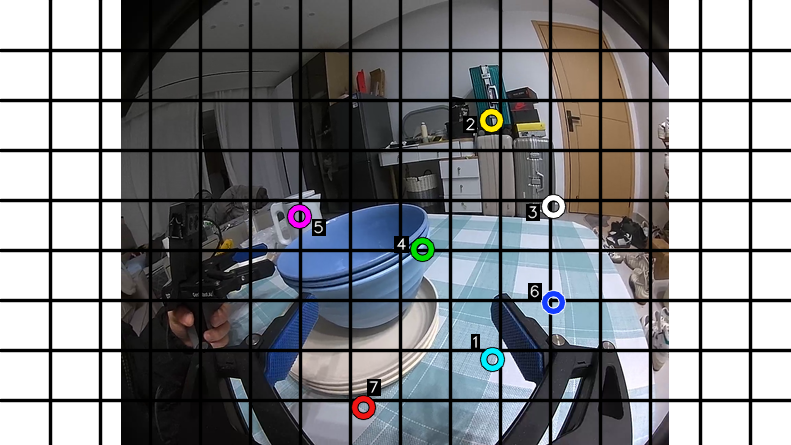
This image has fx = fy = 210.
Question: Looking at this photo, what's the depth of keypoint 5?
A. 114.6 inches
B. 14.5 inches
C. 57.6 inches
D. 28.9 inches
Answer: D

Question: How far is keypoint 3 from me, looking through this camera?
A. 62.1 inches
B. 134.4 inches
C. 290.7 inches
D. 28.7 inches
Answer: A

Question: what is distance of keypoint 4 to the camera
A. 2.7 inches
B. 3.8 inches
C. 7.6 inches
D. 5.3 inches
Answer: C

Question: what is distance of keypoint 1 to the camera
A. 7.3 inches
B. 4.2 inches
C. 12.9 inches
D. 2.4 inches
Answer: A

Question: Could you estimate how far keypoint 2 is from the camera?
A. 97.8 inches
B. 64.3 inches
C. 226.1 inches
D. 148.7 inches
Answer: B

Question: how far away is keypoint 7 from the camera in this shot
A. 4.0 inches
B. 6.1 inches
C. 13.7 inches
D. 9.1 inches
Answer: B

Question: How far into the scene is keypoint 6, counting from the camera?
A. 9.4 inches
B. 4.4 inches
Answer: A

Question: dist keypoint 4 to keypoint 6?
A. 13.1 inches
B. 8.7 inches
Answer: B

